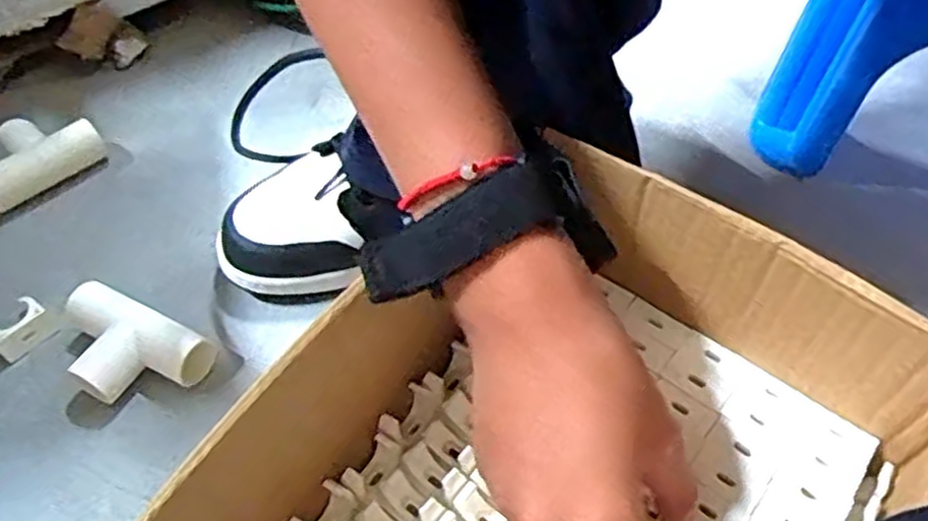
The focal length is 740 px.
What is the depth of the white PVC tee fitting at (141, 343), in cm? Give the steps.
Edge pixels: (66, 301), (208, 374)
Real span ≈ 9.0 cm
Apparent span = √((208 − 66)² + (374 − 301)²) = 160 px
Distance from the camera = focal length × real span / apparent span = 740 × 9.0 / 160 = 41.6 cm
